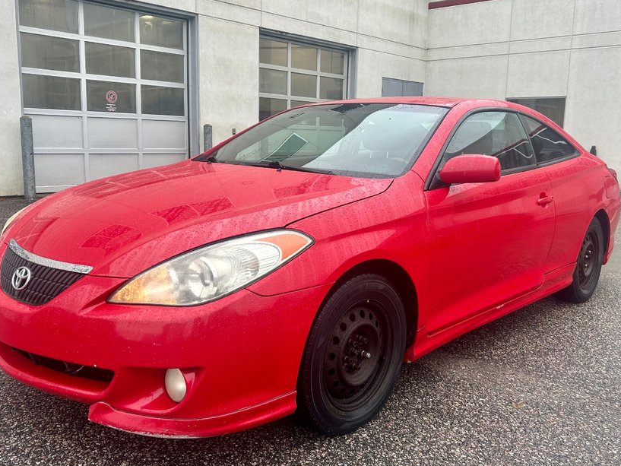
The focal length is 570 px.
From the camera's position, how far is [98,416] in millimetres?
1951

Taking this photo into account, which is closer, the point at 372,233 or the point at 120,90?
the point at 372,233

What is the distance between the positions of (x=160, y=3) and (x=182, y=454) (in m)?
9.30

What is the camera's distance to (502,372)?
310 centimetres

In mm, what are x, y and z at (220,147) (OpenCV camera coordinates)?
(-587, -559, 3747)

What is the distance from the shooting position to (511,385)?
2939mm

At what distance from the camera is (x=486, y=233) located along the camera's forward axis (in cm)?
298

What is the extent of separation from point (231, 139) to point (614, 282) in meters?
3.65

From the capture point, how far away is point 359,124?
3219 millimetres

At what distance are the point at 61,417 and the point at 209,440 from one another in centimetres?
66

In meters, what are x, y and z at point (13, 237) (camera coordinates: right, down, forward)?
(-1.27, 0.02, 2.47)

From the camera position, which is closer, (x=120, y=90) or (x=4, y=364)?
(x=4, y=364)

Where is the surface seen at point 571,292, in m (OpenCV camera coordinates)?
(1.96, 0.44, 4.26)

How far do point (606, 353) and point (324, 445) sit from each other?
2.03m

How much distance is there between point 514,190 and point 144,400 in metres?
2.30

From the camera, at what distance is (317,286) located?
6.91 ft

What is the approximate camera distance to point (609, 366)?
321cm

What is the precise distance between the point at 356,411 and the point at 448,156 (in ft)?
4.42

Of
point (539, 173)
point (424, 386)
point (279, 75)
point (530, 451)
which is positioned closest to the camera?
point (530, 451)

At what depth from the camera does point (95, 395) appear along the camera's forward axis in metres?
1.96

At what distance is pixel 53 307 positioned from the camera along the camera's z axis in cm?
199

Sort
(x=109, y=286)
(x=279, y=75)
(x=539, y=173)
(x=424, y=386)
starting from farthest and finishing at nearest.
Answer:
(x=279, y=75)
(x=539, y=173)
(x=424, y=386)
(x=109, y=286)

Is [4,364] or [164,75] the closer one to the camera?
[4,364]
